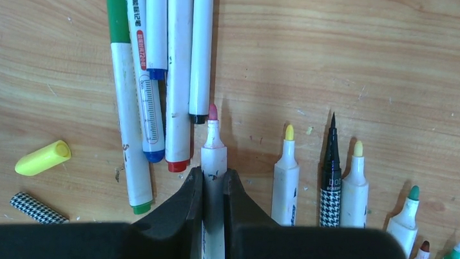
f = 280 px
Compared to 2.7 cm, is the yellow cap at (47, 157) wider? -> no
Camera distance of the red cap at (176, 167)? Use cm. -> ~14.6 cm
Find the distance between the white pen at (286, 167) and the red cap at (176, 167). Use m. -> ~0.057 m
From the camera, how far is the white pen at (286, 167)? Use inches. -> ~5.5 in
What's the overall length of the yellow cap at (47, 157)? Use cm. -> ~3.4 cm
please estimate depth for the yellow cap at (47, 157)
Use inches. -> ~6.2 in
